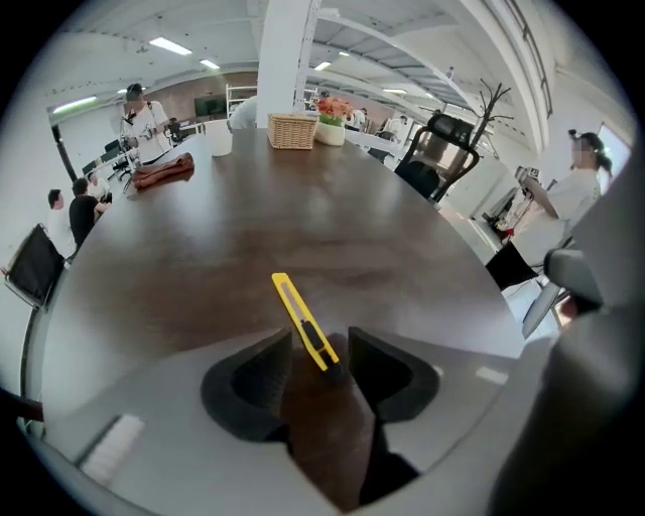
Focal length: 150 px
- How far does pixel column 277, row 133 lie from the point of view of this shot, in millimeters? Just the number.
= 359
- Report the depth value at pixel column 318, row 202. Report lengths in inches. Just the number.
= 9.0
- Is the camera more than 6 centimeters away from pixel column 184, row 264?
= Yes
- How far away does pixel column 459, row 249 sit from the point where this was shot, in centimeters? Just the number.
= 22.7
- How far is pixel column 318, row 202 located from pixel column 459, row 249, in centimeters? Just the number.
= 27.2
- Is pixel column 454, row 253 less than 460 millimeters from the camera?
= Yes
